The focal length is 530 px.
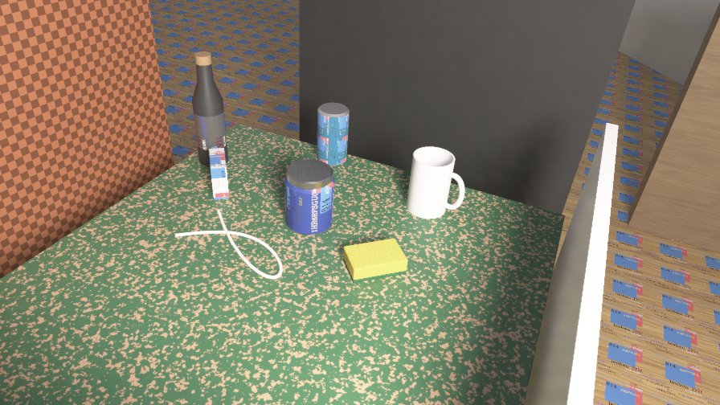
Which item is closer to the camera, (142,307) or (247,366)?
(247,366)

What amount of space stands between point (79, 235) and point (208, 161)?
0.963 ft

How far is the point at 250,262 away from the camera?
874mm

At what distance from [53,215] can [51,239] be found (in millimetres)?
54

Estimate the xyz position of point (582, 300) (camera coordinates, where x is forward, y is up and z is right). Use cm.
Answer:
(56.1, -10.3, 23.5)

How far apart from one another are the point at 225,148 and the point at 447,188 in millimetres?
471

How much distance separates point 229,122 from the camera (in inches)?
109.06

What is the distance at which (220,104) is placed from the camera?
1051 mm

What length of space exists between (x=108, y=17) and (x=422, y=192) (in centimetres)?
77.2

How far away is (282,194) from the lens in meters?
1.045

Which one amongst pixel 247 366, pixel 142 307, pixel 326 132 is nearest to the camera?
pixel 247 366

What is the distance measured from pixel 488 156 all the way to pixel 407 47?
1.168 ft

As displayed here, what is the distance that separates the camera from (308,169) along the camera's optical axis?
913mm

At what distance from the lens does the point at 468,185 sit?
4.823 ft

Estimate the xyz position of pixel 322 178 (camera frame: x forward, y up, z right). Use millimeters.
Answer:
(891, 40, -63)

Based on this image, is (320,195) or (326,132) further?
(326,132)

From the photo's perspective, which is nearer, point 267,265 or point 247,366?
point 247,366

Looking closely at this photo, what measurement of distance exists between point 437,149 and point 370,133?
0.537 m

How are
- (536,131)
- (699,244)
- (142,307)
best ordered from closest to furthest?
(142,307) < (536,131) < (699,244)

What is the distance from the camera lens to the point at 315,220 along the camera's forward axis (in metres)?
0.921

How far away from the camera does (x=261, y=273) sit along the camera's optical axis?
84.7 cm

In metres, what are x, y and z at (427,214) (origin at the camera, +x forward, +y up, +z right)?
(1.002, -0.022, 0.127)

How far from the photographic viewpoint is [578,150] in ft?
4.250
